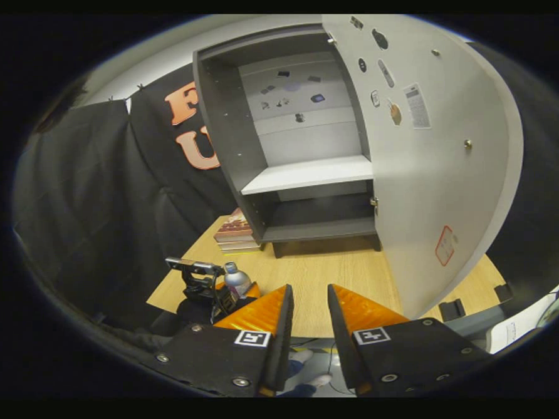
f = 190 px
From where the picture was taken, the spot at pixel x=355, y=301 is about 10.6 cm away.
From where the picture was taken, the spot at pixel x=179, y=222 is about 122.0 cm away.
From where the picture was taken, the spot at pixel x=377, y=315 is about 8.3 cm away.
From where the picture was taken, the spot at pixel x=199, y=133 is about 93.4 cm away.
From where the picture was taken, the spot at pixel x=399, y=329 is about 5.7 cm away.
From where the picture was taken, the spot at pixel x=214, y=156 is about 103.9 cm away.
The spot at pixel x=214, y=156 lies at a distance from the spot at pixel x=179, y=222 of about 58.4 cm.
